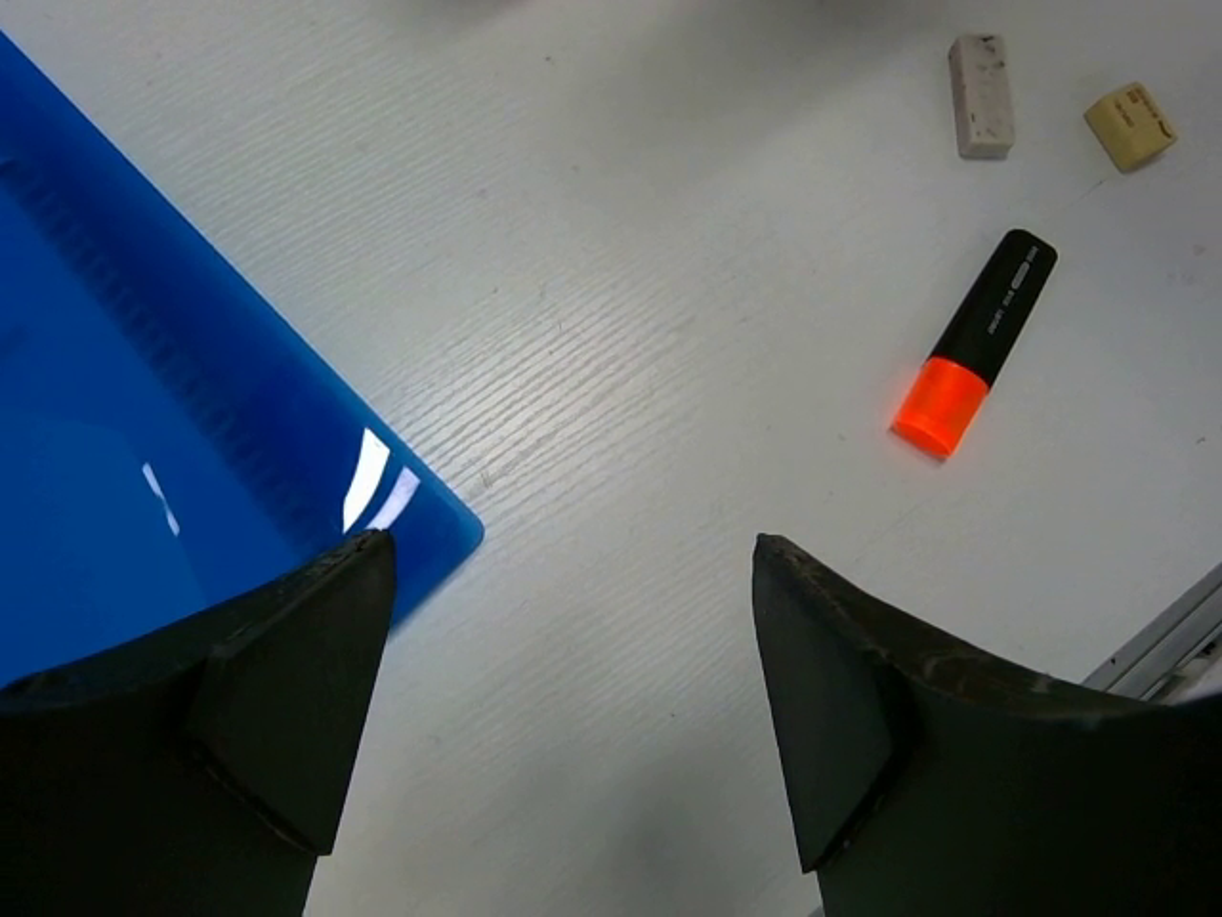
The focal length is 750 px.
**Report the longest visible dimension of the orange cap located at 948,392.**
about 3.5 centimetres

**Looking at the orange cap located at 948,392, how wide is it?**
about 2.5 centimetres

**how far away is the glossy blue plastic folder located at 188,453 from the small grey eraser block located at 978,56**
about 36.8 centimetres

